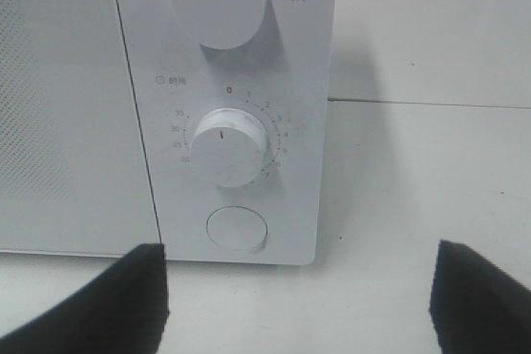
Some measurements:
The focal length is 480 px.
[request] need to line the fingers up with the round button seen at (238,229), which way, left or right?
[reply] Left.
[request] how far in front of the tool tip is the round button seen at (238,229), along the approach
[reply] 0.142 metres.
